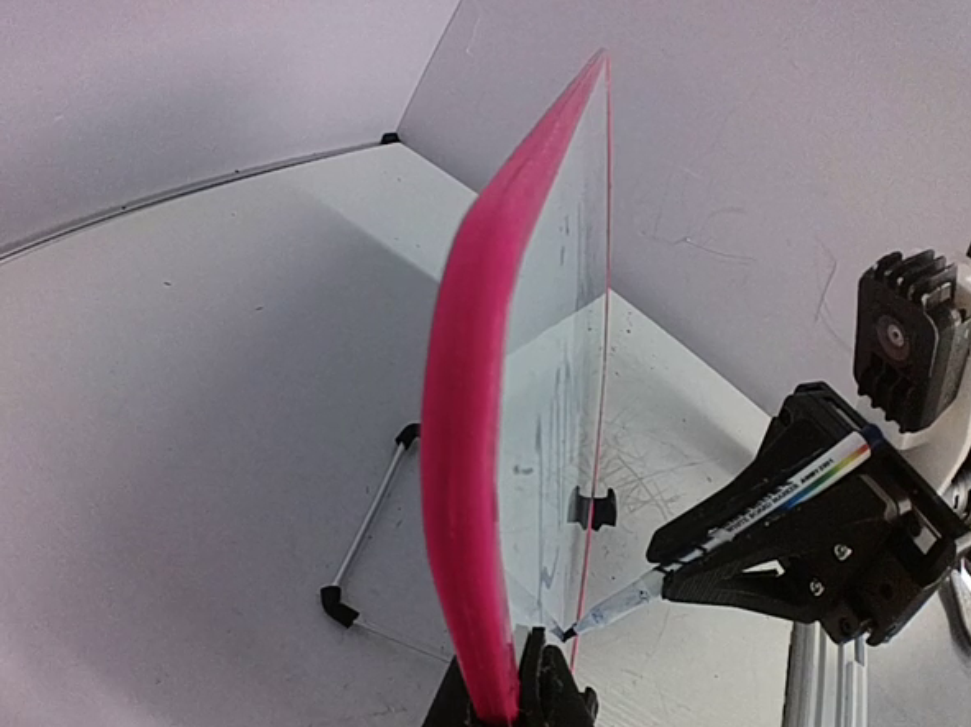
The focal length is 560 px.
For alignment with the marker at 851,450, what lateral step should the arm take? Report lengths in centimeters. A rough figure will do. Something like 12 cm to the right.
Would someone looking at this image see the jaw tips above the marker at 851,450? No.
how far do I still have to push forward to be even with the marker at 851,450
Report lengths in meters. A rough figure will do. 0.08 m from the fingertips.
